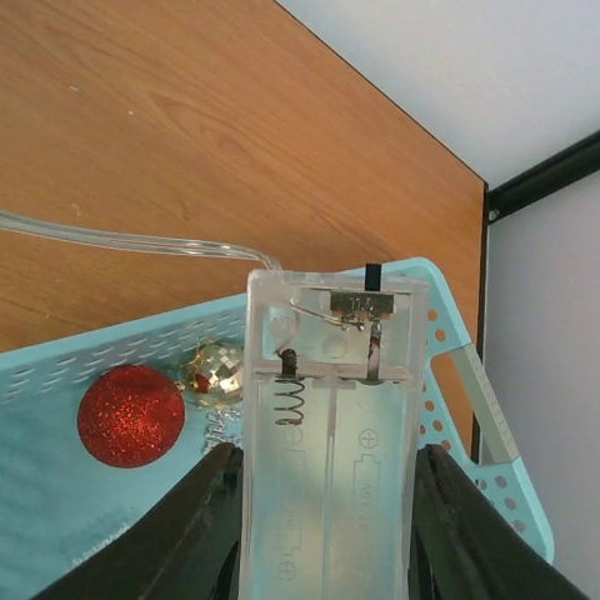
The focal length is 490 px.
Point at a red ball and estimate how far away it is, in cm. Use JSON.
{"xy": [131, 413], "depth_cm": 22.2}
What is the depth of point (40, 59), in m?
0.300
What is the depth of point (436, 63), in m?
0.512
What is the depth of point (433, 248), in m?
0.486
